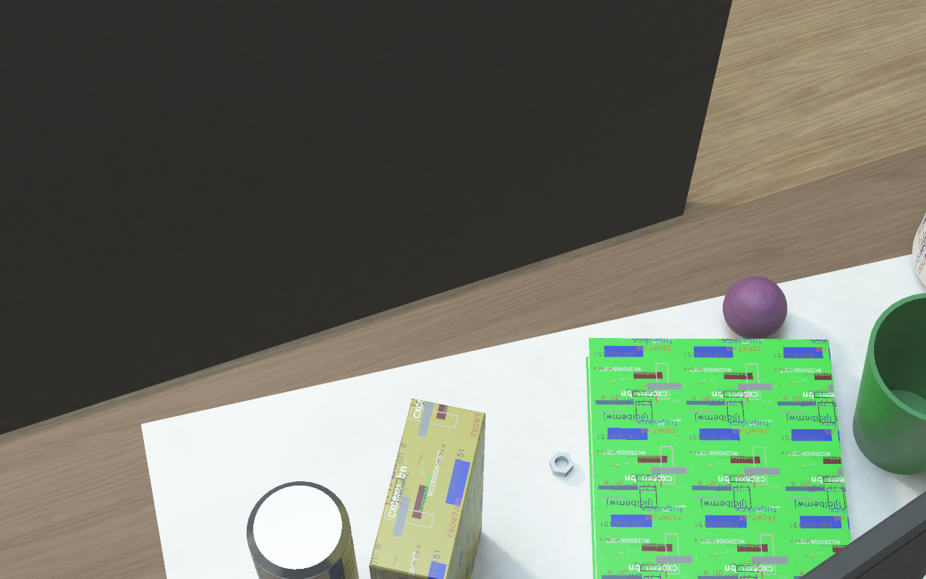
The ball: how wide?
39 millimeters

Please give distance of the ball at column 754, row 307 from the nut at column 563, row 458.
149 millimeters

What's the depth to the nut?
1001 millimeters

From this vantage point, how far off is the ball?
1012 millimeters

